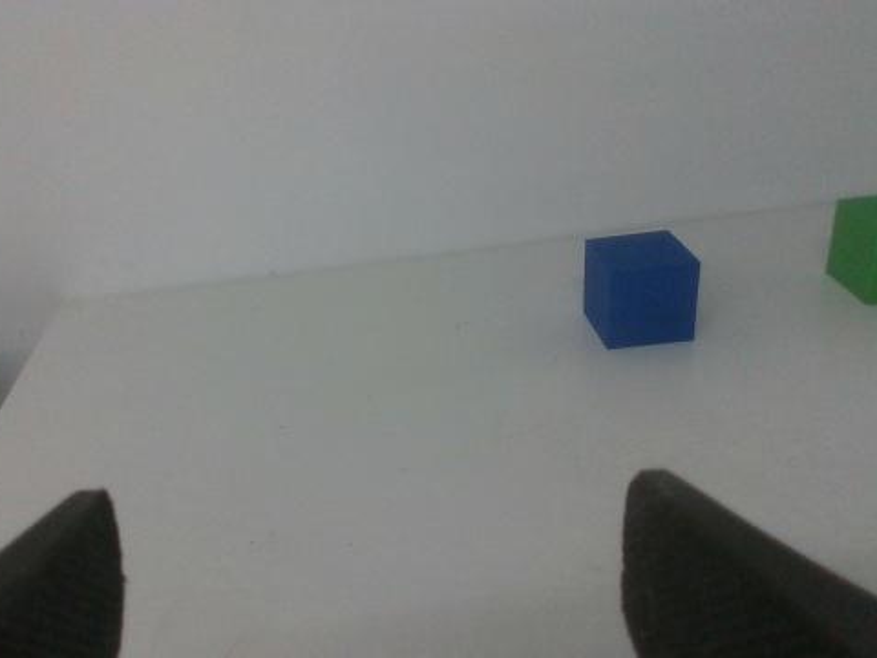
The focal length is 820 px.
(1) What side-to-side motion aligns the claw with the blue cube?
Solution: Right by 162 millimeters
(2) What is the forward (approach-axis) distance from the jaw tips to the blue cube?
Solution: About 349 millimeters
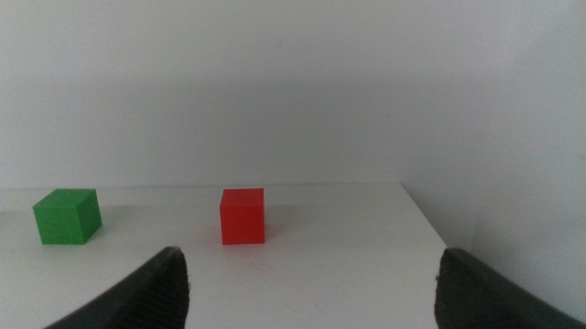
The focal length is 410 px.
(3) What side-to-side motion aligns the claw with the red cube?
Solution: Left by 64 millimeters
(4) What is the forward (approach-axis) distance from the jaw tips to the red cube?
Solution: About 333 millimeters
